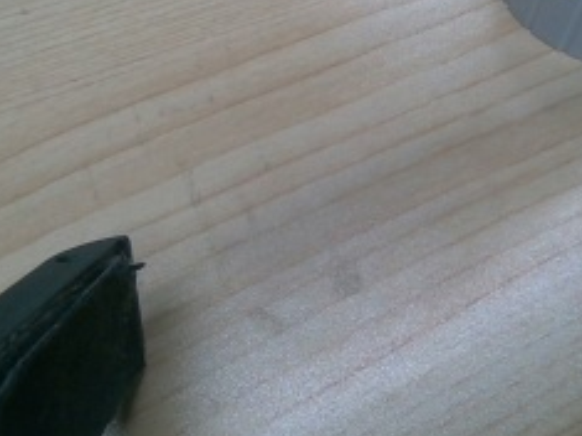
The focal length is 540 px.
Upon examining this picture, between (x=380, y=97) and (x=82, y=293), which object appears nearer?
(x=82, y=293)

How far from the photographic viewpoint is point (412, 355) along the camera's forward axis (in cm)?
9.5

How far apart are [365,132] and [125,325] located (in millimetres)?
65

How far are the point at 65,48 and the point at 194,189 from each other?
5.5cm

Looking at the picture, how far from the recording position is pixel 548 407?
0.291 feet

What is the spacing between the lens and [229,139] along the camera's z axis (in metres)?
0.12

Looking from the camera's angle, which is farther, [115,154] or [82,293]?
[115,154]

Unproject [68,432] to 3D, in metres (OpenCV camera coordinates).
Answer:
(-0.028, 0.027, 0.070)

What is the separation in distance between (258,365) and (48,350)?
0.04 meters

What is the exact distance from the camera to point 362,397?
93 mm

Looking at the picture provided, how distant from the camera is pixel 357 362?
96 mm

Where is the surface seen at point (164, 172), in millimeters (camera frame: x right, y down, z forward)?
(-27, -10, 119)

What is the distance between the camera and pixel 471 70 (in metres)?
0.12

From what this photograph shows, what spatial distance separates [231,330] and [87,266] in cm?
3.3

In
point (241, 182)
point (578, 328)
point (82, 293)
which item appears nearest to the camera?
point (82, 293)

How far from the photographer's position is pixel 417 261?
104 mm

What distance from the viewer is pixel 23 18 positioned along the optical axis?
0.14 meters

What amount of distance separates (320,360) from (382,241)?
26mm

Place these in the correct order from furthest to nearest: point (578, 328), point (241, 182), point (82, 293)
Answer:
point (241, 182)
point (578, 328)
point (82, 293)

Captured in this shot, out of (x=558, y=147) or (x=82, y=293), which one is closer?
(x=82, y=293)

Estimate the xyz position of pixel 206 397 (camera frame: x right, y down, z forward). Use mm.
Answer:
(-15, 32, 96)

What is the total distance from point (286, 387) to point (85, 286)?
4.0 centimetres

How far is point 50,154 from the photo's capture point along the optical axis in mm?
123
